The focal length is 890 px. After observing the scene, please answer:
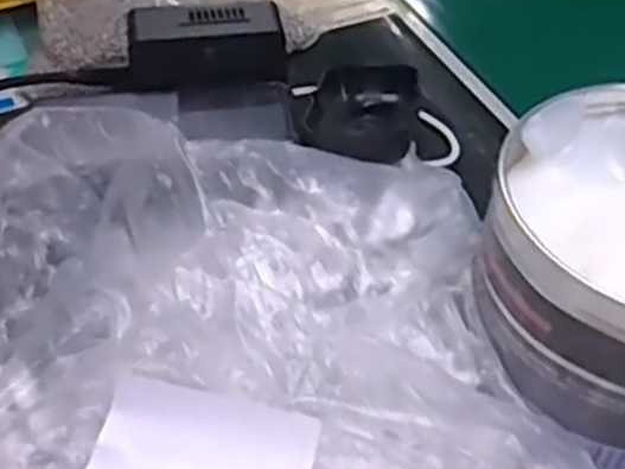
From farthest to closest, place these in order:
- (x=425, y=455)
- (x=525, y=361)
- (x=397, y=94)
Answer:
(x=397, y=94) → (x=525, y=361) → (x=425, y=455)

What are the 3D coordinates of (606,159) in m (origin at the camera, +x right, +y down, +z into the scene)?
(0.124, -0.031, 0.378)

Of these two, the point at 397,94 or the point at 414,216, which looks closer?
the point at 414,216

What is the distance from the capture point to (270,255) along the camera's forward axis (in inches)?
13.86

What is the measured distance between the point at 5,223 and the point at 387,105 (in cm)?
22.1

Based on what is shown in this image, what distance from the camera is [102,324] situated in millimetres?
350

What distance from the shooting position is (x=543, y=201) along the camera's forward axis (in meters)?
0.358

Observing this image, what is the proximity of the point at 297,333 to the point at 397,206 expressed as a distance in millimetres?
118

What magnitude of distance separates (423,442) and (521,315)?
0.067m

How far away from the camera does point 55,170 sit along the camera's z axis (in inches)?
15.30

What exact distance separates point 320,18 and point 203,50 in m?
0.152

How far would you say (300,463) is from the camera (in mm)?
278

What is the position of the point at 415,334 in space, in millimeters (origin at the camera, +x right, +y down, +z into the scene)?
(38, 37, 330)

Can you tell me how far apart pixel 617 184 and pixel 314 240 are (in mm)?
127

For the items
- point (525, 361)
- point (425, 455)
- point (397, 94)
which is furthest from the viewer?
point (397, 94)

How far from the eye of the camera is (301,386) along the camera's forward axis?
28.6cm

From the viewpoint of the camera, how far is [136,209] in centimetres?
36.5

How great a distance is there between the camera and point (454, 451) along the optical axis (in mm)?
287

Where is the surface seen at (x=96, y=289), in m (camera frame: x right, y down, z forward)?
(-0.089, 0.023, 0.367)

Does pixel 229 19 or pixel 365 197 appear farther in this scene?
pixel 229 19

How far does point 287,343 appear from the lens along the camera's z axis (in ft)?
0.980

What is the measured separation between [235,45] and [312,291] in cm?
15.4

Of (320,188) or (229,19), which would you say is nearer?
(320,188)
